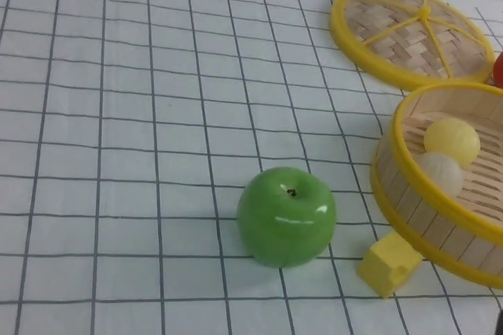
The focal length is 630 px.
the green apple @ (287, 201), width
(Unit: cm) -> 7.7 cm
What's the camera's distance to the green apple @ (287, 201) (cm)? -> 47.6 cm
